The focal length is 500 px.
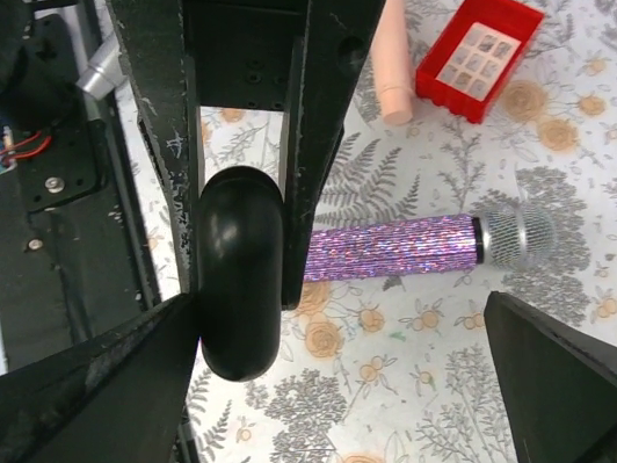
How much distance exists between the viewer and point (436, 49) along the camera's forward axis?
0.42 metres

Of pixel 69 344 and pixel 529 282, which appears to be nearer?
pixel 529 282

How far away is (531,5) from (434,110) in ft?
0.44

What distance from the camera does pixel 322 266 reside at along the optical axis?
366 millimetres

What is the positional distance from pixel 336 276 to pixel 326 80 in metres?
0.25

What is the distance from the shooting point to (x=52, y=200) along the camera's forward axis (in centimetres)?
45.2

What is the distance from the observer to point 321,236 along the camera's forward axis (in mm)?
374

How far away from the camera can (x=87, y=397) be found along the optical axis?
8.7cm

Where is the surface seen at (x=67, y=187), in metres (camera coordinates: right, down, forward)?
(-0.209, -0.038, 0.453)

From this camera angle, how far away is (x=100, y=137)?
0.47 meters

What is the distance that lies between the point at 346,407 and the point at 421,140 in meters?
0.22

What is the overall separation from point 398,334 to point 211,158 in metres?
0.22

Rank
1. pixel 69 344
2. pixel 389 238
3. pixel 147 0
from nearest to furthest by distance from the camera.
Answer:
1. pixel 147 0
2. pixel 389 238
3. pixel 69 344

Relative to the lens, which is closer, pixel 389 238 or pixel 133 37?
pixel 133 37

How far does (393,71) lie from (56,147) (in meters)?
0.30

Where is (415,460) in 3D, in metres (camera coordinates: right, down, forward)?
(0.076, 0.162, 0.345)

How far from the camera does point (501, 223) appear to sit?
0.34 metres

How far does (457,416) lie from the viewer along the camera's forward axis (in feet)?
1.14

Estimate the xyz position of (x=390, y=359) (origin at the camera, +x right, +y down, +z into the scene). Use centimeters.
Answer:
(6.1, 9.5, 36.9)

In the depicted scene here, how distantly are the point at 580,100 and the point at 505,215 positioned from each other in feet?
0.48

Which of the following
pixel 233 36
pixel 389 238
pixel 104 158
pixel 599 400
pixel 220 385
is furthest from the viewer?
pixel 104 158

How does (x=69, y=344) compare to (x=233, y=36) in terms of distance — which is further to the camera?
(x=69, y=344)

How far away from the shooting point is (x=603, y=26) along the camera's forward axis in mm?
414
